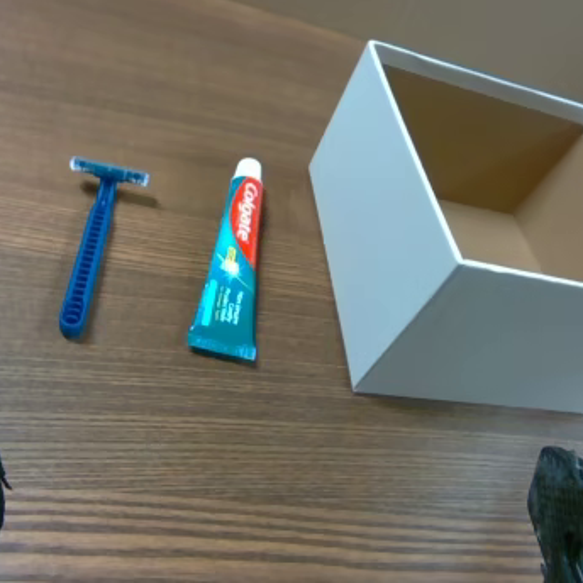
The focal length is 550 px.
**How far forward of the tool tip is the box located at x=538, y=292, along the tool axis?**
0.134 m

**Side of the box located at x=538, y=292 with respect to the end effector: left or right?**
right

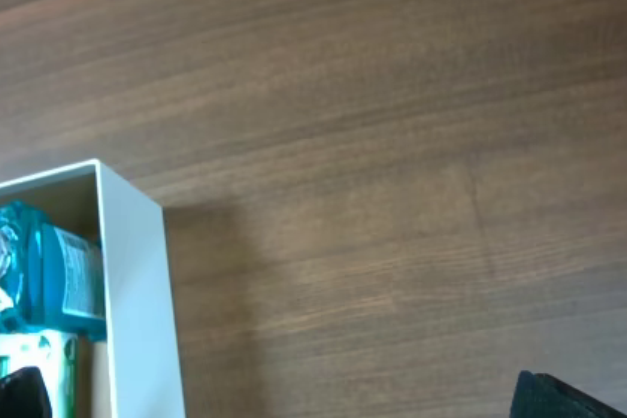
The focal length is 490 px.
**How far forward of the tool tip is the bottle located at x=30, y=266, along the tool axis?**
0.157 m

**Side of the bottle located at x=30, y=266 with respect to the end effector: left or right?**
left

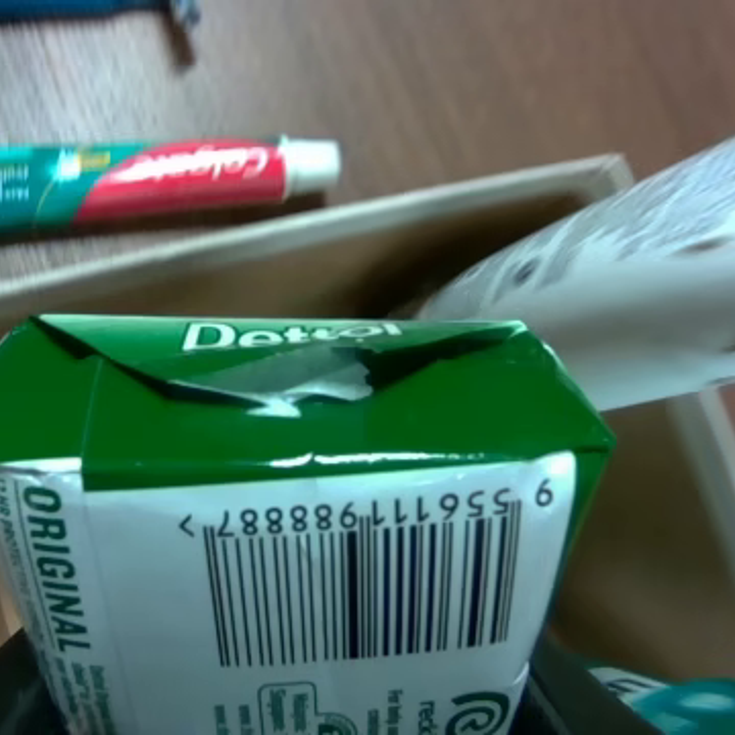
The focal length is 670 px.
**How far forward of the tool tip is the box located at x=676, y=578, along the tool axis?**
0.076 m

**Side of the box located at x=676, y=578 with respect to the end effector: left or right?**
right

